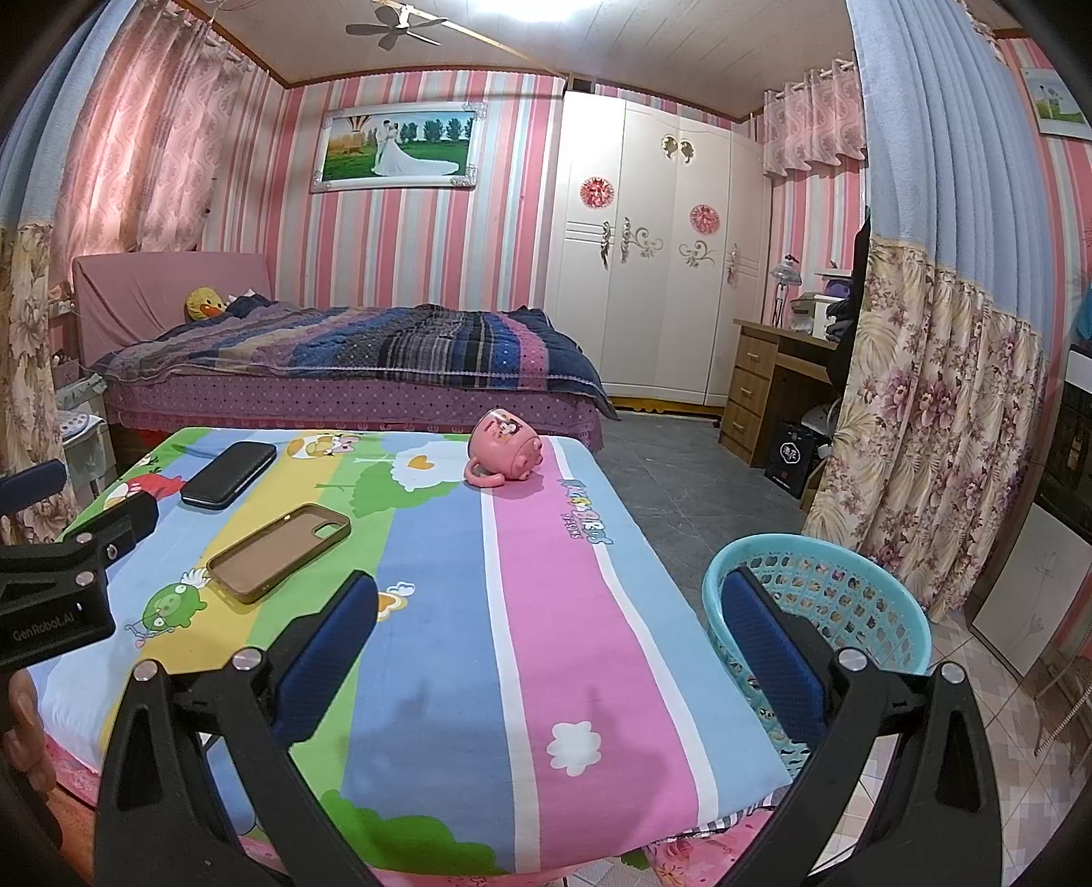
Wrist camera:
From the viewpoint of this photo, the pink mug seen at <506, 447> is four hundred ninety-six millimetres away.
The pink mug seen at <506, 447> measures eighty-five millimetres across.
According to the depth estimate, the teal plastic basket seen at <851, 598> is three hundred sixty-eight millimetres from the camera.
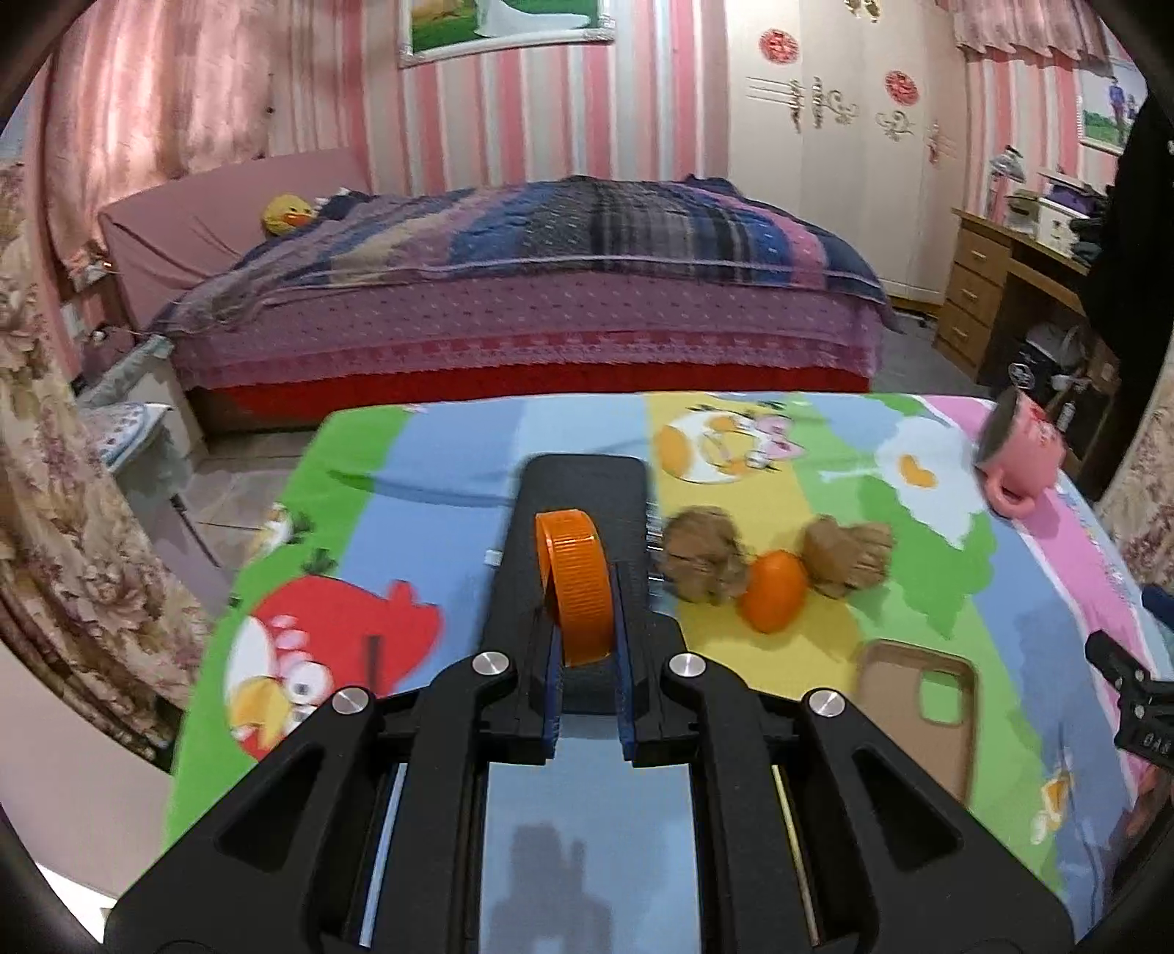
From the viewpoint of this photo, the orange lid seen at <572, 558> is ninety-three millimetres away.
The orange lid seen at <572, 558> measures twelve millimetres across.
